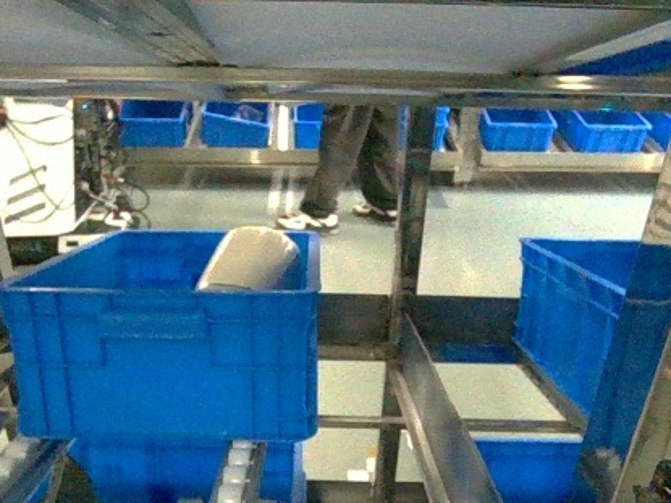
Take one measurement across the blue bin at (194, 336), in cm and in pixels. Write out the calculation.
Physical size ≈ 30.2 cm
Endpoints: (12, 336), (316, 336)
Apparent size = 316 − 12 = 304 px
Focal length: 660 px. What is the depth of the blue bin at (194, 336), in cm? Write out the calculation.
Distance = focal length × physical size / apparent size = 660 × 30.2 / 304 = 65.6 cm
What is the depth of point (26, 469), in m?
0.655
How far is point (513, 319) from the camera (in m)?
1.037
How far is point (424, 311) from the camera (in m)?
1.046
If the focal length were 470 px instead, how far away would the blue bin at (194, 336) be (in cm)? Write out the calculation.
Distance = focal length × physical size / apparent size = 470 × 30.2 / 304 = 46.7 cm
